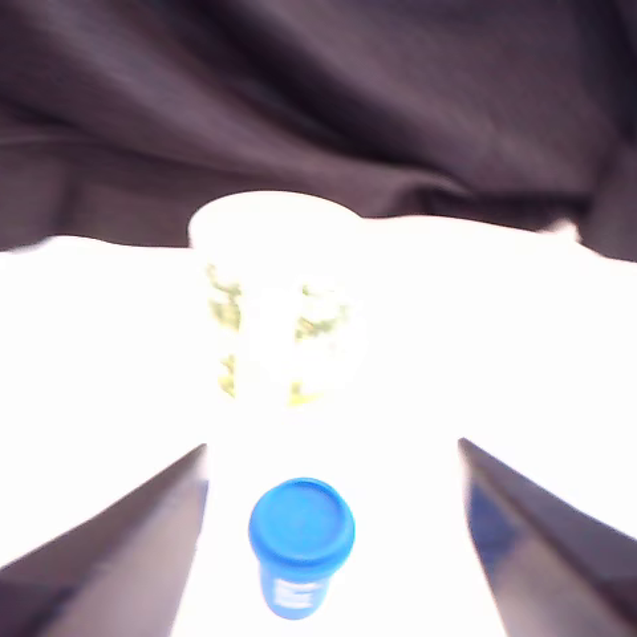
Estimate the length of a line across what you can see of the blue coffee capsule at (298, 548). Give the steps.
Actual span ≈ 2.7 cm
Edges: (258, 558), (355, 535)
Apparent span = √((355 - 258)² + (558 - 535)²) = 100 px
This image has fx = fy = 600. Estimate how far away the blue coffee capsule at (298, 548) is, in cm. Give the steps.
Depth = focal length · actual span / apparent span = 600 · 2.7 / 100 = 16.2 cm
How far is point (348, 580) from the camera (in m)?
0.218
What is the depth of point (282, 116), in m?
0.412
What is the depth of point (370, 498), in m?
0.247
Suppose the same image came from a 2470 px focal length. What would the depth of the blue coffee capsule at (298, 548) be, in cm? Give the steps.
Depth = focal length · actual span / apparent span = 2470 · 2.7 / 100 = 66.7 cm
